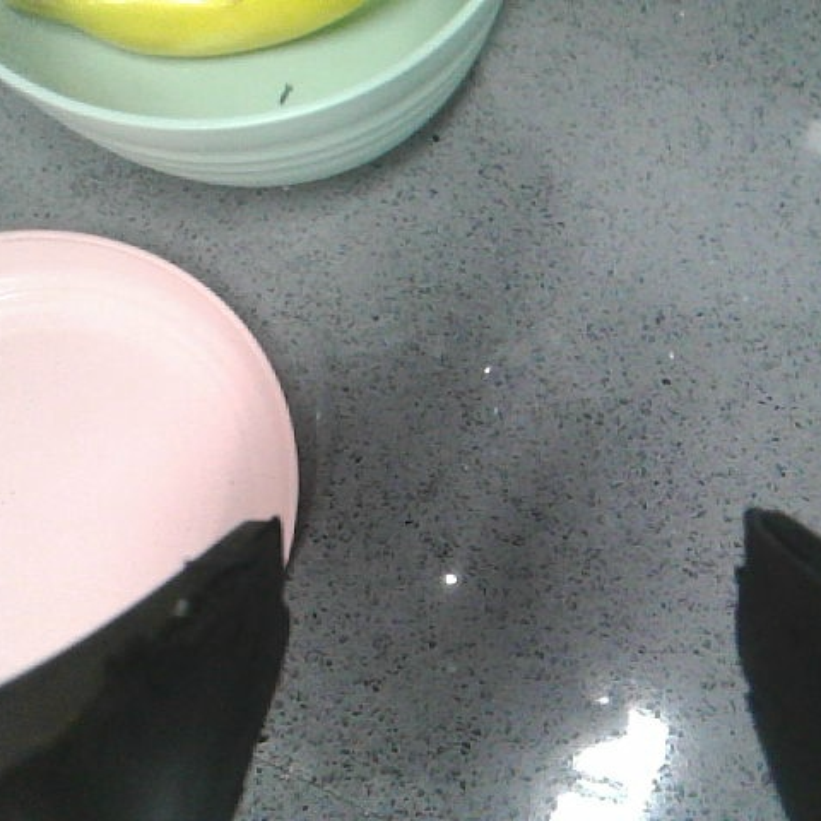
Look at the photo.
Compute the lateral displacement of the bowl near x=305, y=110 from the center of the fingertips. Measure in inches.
2.1 inches left
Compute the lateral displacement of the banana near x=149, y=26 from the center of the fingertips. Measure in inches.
5.0 inches left
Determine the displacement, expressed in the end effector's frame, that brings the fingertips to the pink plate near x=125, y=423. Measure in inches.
5.3 inches left, then 2.0 inches down, then 7.2 inches forward
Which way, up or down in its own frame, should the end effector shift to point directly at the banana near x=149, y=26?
up
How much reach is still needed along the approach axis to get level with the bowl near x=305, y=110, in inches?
5.9 inches
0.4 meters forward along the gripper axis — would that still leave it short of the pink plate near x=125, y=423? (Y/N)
N
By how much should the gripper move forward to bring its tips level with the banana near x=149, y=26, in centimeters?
24.1 centimeters
